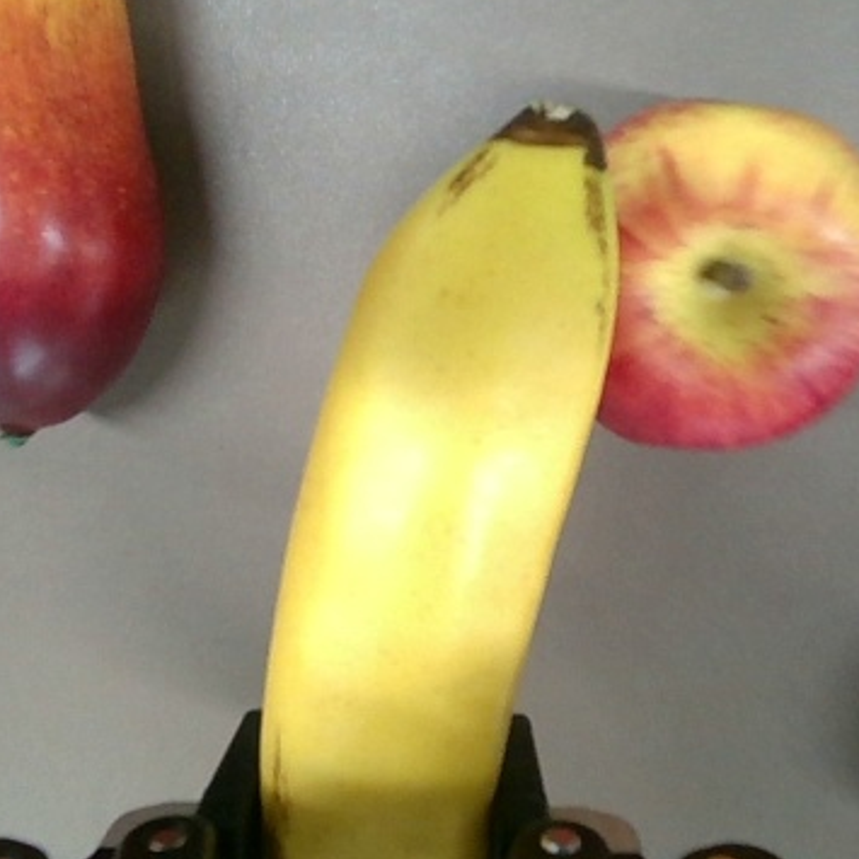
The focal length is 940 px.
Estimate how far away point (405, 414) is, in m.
0.116
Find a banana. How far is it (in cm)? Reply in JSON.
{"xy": [465, 385], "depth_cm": 11.4}
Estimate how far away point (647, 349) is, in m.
0.180
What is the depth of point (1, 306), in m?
0.205
